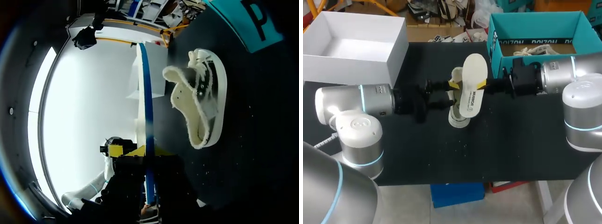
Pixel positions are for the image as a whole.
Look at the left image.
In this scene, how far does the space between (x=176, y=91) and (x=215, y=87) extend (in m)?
0.093

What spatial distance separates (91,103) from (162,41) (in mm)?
1981

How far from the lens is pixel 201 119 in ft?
0.719

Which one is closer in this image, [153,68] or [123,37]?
[153,68]

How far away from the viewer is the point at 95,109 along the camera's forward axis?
1.423 m

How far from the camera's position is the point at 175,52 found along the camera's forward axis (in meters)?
0.410

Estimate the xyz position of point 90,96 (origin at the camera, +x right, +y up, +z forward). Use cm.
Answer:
(-99.1, 24.1, 140.4)

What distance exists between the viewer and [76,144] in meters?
1.233

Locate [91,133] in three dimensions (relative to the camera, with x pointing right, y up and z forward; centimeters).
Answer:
(-94.5, -37.4, 136.1)

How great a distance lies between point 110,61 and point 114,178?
1.891 meters

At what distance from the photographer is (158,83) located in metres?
0.472

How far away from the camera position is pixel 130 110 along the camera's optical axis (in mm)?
1624

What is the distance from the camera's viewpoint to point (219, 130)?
17.5 centimetres

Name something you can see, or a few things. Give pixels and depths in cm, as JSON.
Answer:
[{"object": "shoe", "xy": [205, 107], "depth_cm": 16.5}]

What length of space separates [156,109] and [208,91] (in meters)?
0.398

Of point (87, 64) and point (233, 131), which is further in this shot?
point (87, 64)

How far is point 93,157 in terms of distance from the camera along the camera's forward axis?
1318mm

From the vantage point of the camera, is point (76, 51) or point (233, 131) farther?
point (76, 51)
